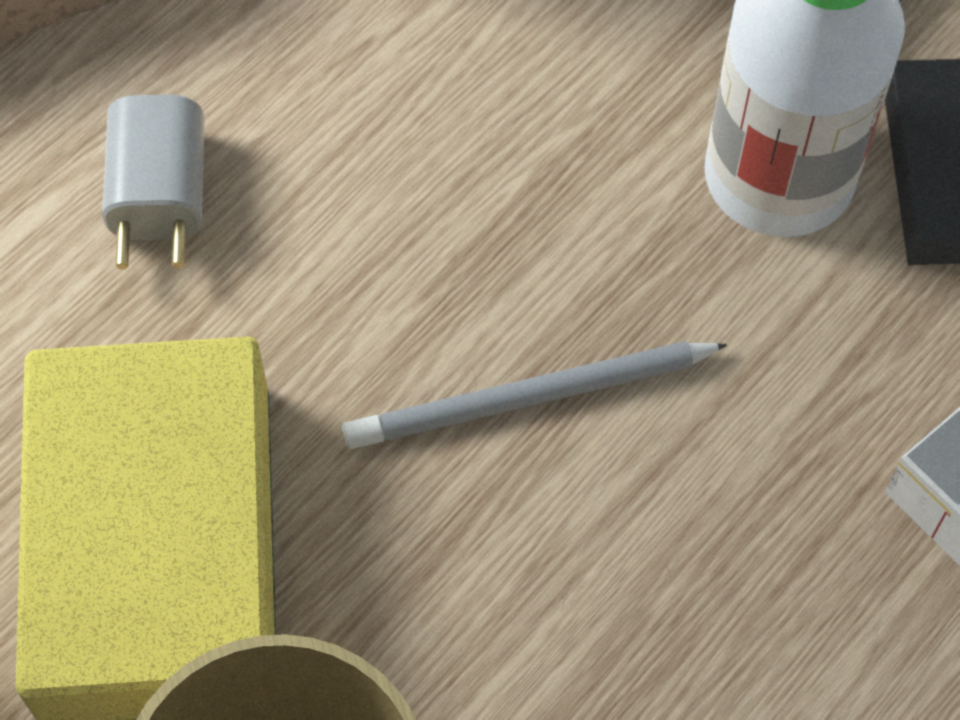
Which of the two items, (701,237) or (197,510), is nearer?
(197,510)

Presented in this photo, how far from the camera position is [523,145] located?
29.13 inches

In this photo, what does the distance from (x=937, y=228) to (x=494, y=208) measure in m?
0.152

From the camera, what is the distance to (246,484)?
0.640 meters

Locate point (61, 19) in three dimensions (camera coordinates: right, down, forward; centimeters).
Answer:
(-15.3, -12.5, 76.1)

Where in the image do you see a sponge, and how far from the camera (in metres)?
(140, 519), 0.635 metres

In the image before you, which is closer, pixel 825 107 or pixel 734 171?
pixel 825 107

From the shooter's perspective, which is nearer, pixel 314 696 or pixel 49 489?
pixel 314 696

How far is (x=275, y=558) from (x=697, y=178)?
0.202 m

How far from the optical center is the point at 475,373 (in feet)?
2.299

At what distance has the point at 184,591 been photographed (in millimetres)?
625

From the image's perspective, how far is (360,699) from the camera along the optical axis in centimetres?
57.2

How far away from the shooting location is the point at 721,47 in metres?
0.758

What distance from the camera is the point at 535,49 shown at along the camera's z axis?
75.8cm

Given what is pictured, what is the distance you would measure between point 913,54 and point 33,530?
14.11 inches

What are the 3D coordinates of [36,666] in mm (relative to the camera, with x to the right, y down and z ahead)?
(-131, 91, 615)

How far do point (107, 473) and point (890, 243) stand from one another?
281mm

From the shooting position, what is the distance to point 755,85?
65.5 centimetres
